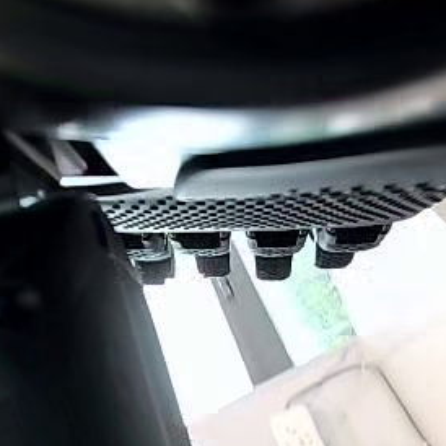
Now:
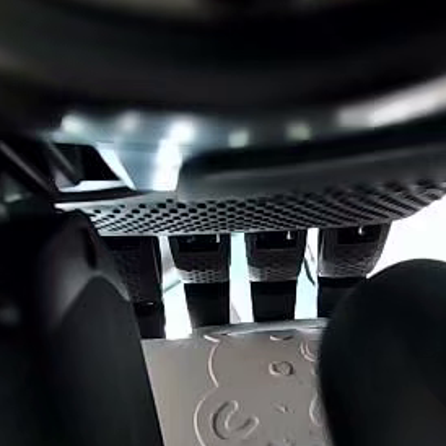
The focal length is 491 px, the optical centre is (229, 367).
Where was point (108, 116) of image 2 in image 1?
on the gripper
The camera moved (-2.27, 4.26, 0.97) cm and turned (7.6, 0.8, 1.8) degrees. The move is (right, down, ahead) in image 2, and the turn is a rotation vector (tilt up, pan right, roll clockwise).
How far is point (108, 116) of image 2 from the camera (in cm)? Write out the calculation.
Same point in image 1: it moves with the camera, so can't triangulate
Depth ≈ 5.2 cm
